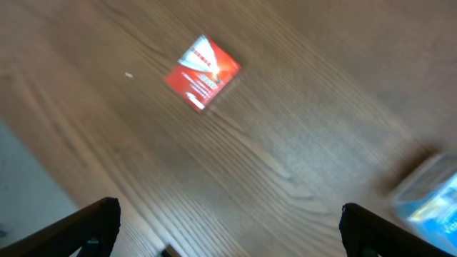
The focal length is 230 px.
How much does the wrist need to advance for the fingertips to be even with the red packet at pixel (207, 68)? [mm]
256

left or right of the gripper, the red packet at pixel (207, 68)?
left

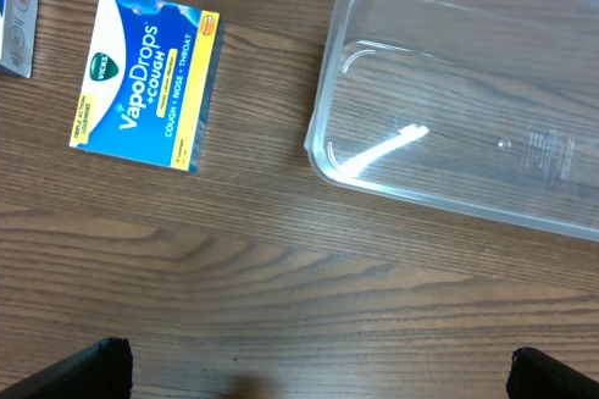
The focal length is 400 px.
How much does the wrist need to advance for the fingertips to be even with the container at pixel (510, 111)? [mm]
259

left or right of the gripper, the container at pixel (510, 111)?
right

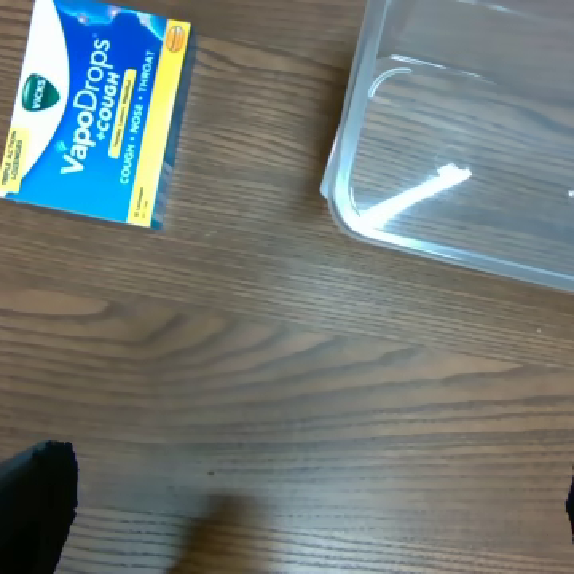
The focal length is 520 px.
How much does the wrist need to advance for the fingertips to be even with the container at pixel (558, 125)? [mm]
265

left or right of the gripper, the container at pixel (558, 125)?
right

